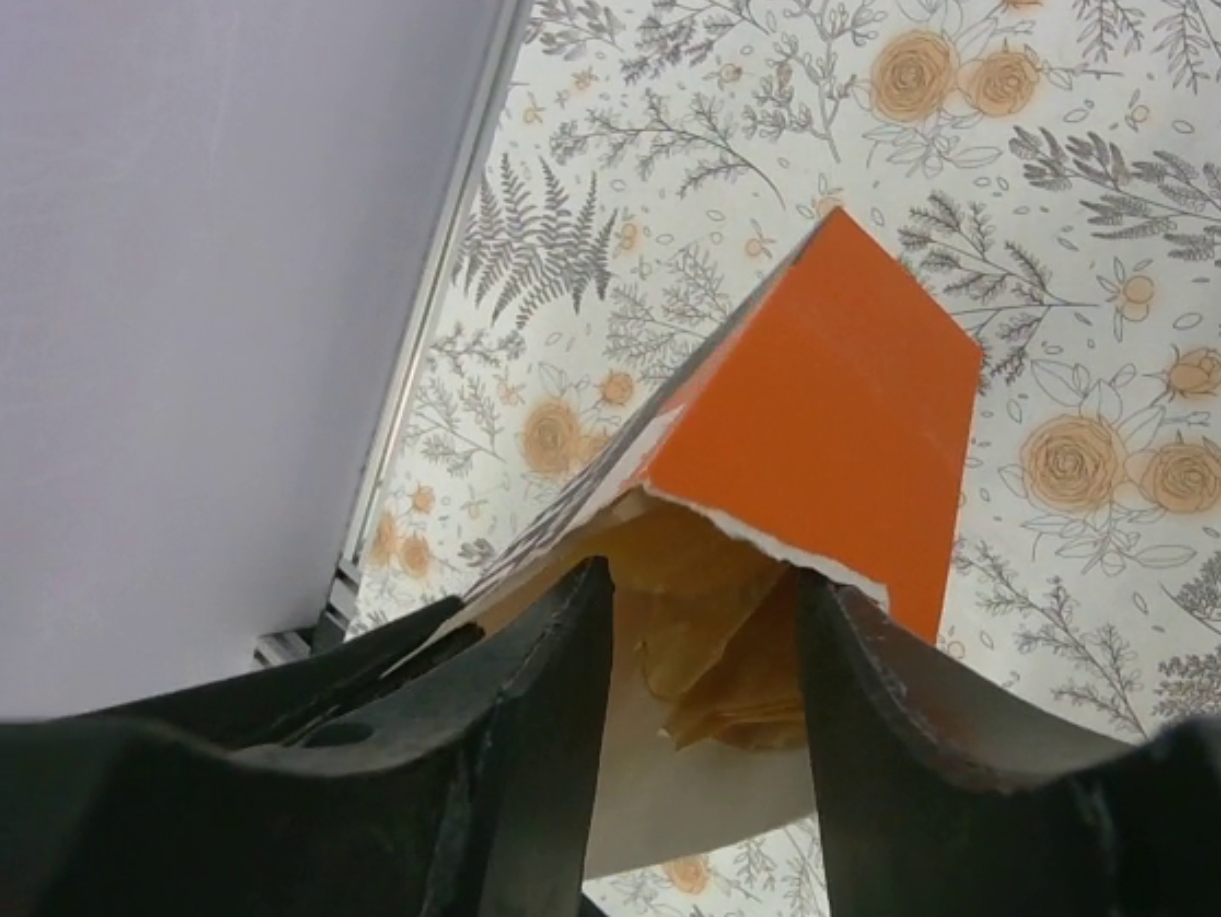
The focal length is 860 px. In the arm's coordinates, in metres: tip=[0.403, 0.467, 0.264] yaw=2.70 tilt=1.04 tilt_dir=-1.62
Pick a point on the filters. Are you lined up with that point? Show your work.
Filters: at (712, 648)
Going straight down, the gripper lands at: (756, 575)
Error right in the image ≈ -0.011 m
Error up in the image ≈ -0.015 m
Image right, in the arm's axes = (cos(yaw), sin(yaw)) = (cos(2.70), sin(2.70)) = (-0.904, 0.427)
Image up, in the arm's axes = (-sin(yaw), cos(yaw)) = (-0.427, -0.904)
Move = error right × image right + error up × image up = -0.011 × (-0.904, 0.427) + (-0.015) × (-0.427, -0.904) = (0.016, 0.009) m
Goal = tip + move = (0.403, 0.467) + (0.016, 0.009) = (0.419, 0.476) m
Distance to move = √(0.016² + 0.009²) = 0.018 m
Lined up (within 0.02 m)? 0.018 < 0.02, so yes
